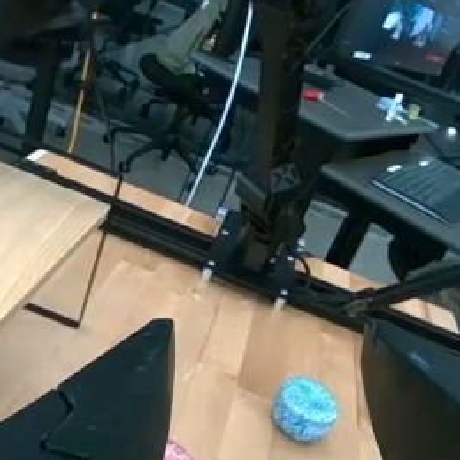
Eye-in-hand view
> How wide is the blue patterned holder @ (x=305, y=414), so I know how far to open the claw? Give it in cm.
It measures about 6.3 centimetres.
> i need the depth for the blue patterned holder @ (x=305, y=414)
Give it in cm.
That's 55.7 centimetres.
